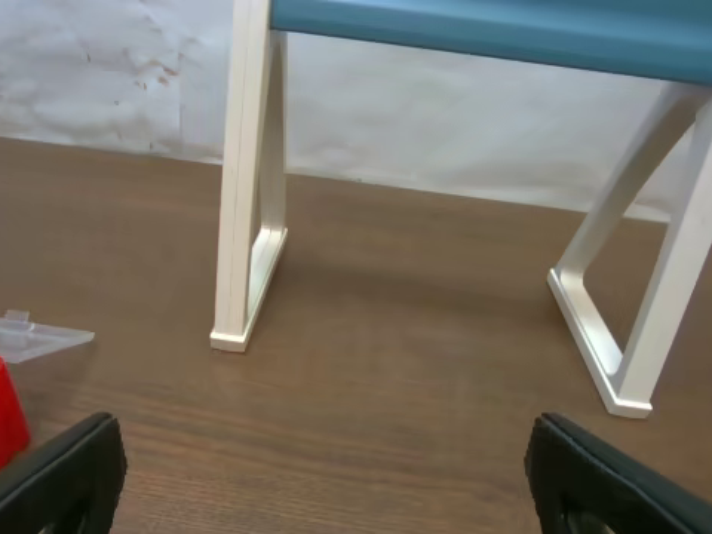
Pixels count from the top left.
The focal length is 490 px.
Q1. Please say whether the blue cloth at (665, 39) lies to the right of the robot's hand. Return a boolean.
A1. true

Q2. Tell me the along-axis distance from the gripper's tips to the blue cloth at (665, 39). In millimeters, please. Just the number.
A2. 220

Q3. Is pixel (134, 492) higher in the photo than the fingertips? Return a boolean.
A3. false

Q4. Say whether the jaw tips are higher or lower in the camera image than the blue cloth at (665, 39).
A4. lower

